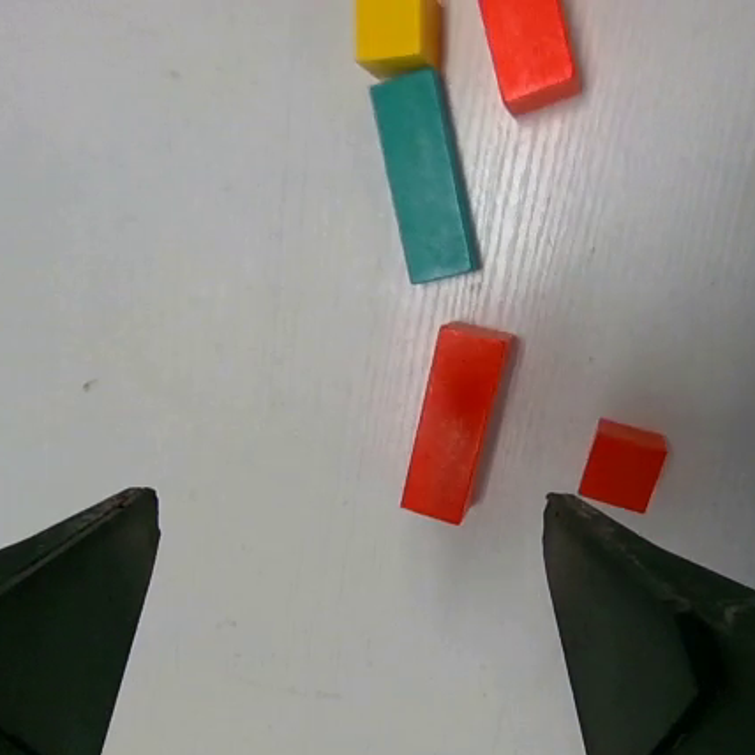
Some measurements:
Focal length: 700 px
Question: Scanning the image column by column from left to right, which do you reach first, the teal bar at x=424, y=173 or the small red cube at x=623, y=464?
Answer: the teal bar

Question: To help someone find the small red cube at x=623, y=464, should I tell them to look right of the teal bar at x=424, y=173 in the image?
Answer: yes

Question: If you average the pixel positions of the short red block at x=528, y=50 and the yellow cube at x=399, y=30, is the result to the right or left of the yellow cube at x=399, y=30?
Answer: right

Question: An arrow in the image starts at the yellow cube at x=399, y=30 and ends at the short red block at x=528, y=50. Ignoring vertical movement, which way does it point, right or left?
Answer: right

